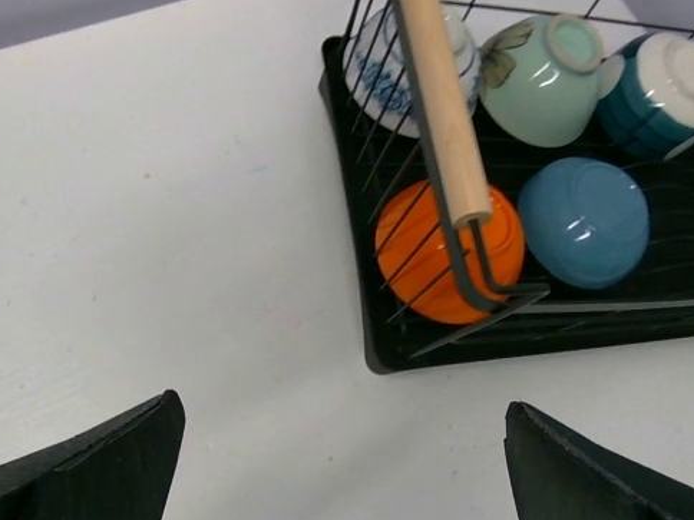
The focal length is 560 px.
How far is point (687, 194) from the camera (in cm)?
55.1
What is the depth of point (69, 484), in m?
0.093
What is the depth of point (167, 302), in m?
0.428
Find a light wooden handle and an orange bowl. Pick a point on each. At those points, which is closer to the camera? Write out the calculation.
Light wooden handle: pixel (468, 196), depth ≈ 24.3 cm
Orange bowl: pixel (413, 208), depth ≈ 39.4 cm
Comparison: 24.3 < 39.4
Answer: light wooden handle
